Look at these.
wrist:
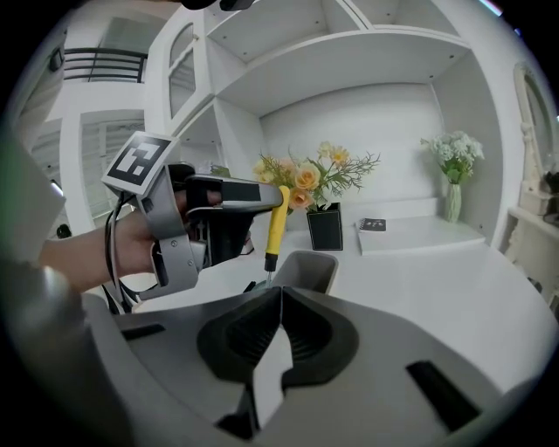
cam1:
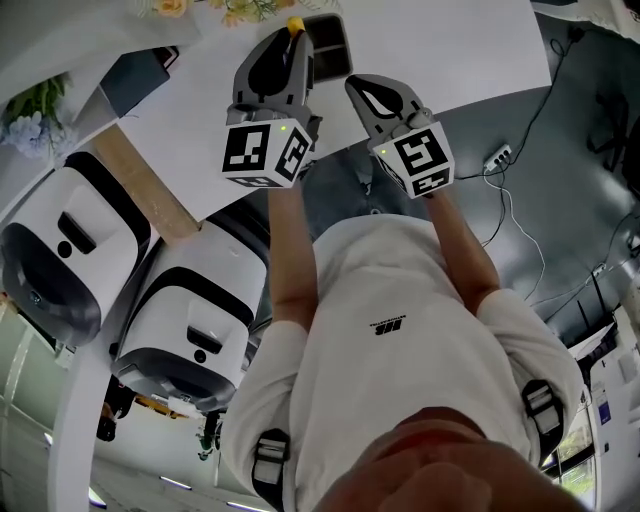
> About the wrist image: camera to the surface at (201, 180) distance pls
Roughly 110 millimeters.
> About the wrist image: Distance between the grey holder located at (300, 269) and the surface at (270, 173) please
Roughly 186 millimeters.
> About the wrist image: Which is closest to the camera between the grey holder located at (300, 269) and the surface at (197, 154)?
The grey holder located at (300, 269).
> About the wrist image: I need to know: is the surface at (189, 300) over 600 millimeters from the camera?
Nope.
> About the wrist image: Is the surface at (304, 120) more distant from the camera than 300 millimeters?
Yep.
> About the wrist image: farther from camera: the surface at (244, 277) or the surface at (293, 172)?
The surface at (244, 277).
